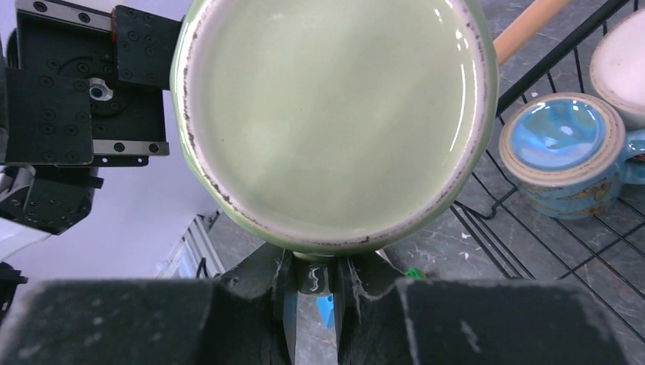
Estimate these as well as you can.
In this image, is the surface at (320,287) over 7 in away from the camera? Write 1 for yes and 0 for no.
0

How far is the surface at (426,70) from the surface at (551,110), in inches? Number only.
10.1

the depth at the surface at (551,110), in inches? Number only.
10.8

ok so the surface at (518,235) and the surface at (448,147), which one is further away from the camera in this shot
surface at (518,235)

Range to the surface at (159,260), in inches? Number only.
34.7

